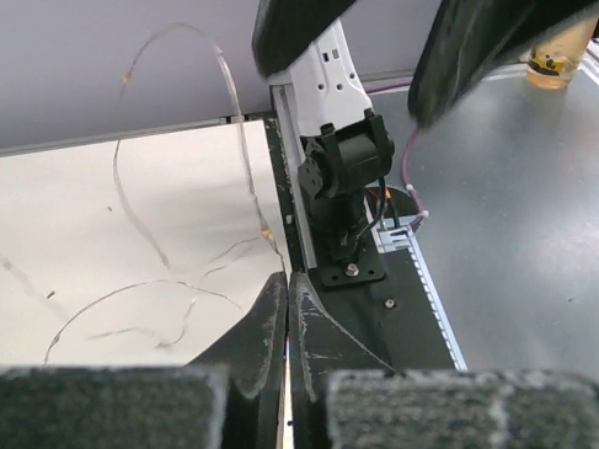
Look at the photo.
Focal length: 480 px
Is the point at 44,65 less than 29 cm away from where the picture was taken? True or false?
false
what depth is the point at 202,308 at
51.7 cm
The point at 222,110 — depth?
80.2 cm
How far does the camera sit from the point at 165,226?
60.0 cm
